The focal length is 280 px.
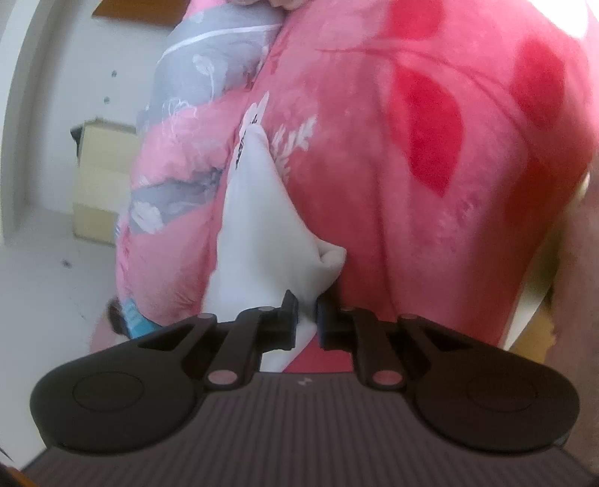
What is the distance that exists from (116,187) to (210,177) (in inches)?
72.79

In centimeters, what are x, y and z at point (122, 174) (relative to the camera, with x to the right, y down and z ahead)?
(-151.6, -47.7, 194.1)

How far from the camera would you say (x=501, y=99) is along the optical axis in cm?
8.0

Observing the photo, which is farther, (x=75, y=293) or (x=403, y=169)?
(x=75, y=293)

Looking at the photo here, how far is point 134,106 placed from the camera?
203.8 cm

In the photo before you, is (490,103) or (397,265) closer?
(490,103)

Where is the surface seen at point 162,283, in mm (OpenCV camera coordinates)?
(-385, 139, 679)

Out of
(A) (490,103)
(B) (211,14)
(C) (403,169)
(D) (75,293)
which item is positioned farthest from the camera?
(D) (75,293)

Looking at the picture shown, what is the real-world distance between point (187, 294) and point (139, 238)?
210 mm

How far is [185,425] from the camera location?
0.131ft

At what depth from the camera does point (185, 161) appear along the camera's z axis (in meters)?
0.606

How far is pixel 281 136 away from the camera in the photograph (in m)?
0.264

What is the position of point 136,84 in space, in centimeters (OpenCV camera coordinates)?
(-154.4, -134.0, 195.5)

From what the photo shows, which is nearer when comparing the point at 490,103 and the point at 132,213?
the point at 490,103

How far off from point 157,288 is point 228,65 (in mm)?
592

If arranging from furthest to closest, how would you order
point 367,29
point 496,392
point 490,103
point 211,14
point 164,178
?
point 164,178 > point 211,14 > point 367,29 > point 490,103 > point 496,392

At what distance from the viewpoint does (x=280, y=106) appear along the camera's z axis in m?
0.302

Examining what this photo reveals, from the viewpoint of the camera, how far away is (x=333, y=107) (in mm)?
167

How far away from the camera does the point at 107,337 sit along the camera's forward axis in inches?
50.09

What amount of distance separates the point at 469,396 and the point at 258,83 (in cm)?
64.1

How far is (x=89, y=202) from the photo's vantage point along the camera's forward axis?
1888mm

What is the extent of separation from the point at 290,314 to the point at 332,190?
80mm

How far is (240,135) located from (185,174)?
173 mm
